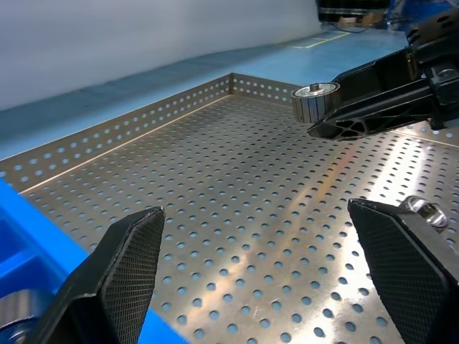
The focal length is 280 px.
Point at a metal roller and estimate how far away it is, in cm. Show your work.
Position in the image: (314, 100)
Edges: (292, 104), (339, 101)
Span in the image = √((339 − 292)² + (104 − 101)²) = 47 px
Real span ≈ 3.1 cm
Distance = focal length × real span ÷ span in the image = 280 × 3.1 ÷ 47 = 18.5 cm
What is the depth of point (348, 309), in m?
0.184
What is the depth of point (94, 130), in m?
0.341
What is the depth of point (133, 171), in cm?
31.9
